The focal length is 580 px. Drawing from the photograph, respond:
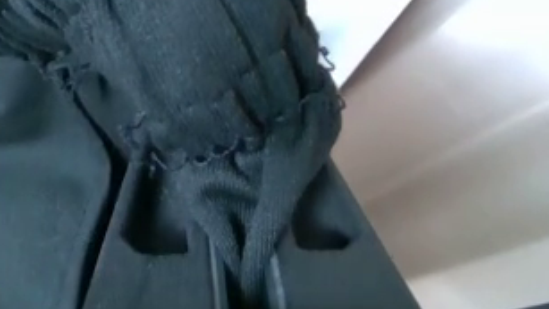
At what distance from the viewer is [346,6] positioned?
2.047 ft

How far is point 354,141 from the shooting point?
703 millimetres

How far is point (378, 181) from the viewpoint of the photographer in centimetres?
69.9

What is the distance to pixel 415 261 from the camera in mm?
702

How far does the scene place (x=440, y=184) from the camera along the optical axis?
0.632 m
